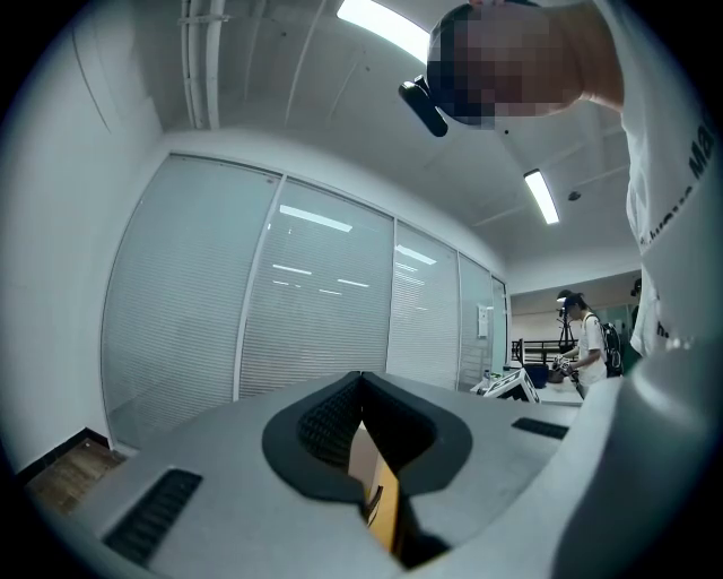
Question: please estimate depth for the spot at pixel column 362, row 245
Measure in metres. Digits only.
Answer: 1.432

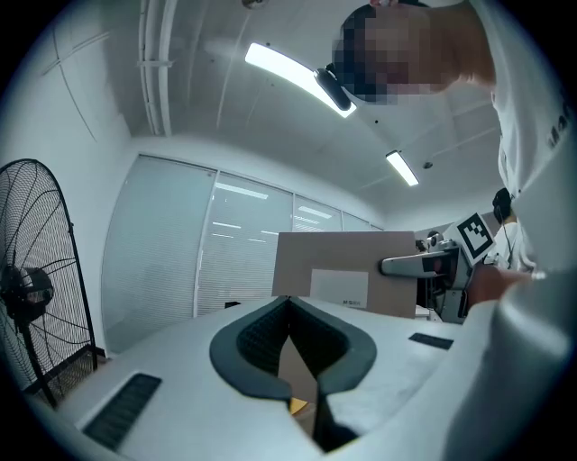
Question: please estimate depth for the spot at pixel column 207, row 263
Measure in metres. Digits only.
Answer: 1.285

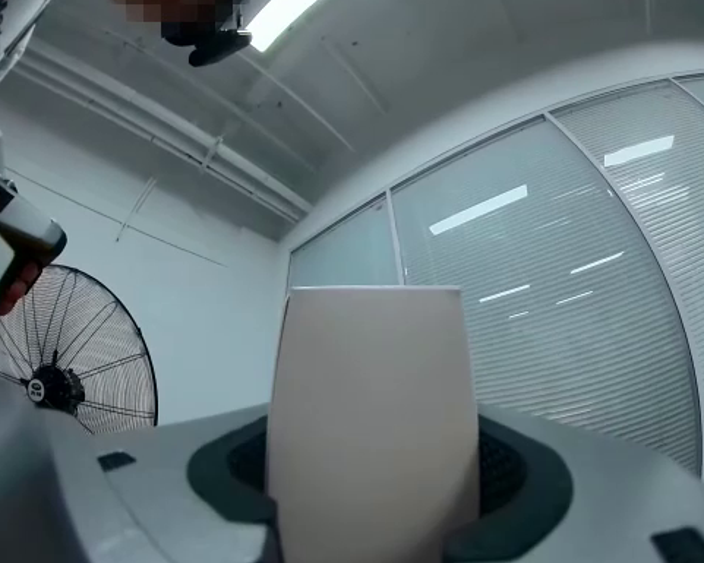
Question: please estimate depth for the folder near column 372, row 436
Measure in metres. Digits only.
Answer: 0.057

